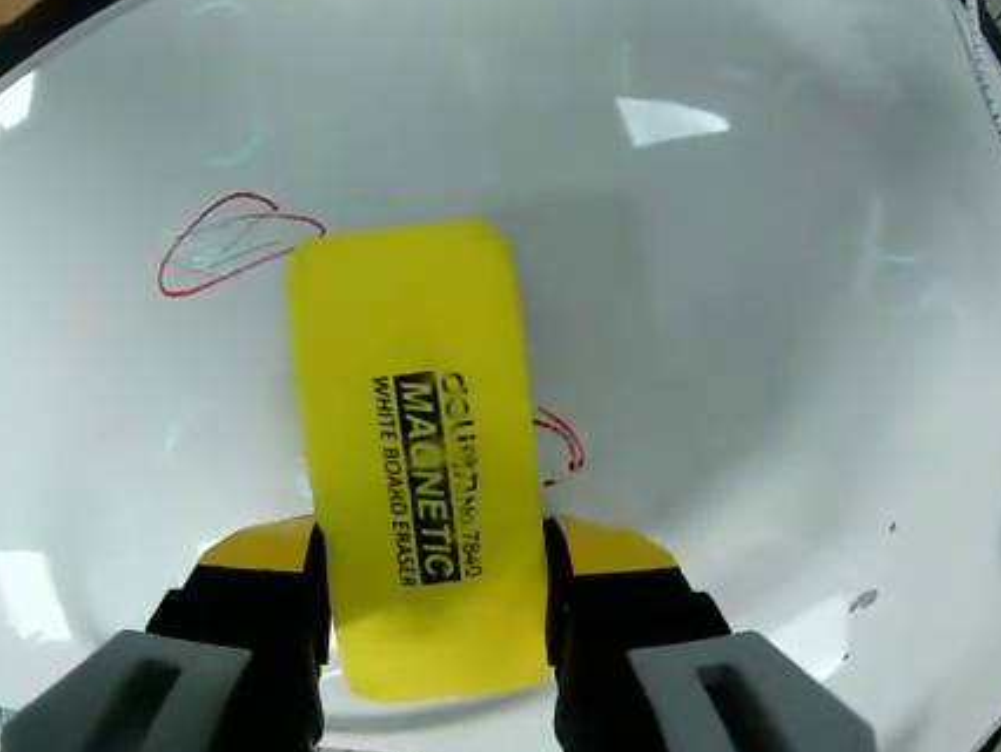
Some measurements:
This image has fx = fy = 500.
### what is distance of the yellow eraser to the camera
About 3.8 inches.

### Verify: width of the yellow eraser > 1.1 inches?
Yes.

